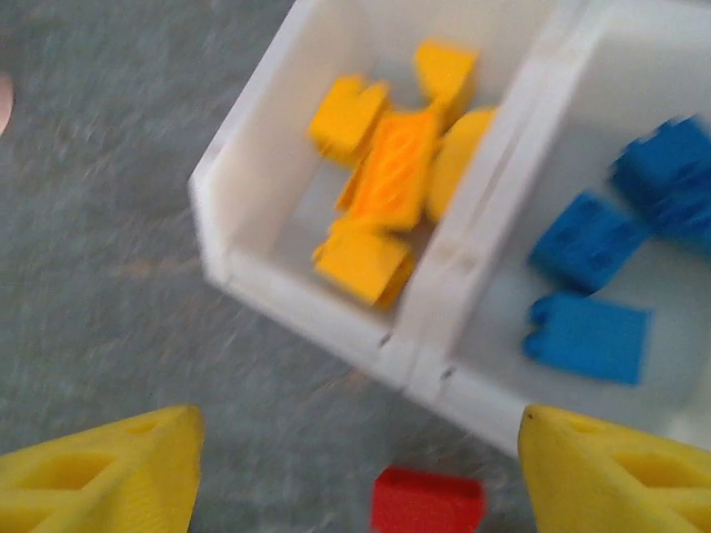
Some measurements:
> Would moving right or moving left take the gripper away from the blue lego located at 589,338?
Left
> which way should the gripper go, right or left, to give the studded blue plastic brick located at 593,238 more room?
Left
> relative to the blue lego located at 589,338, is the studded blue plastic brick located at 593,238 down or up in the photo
Up
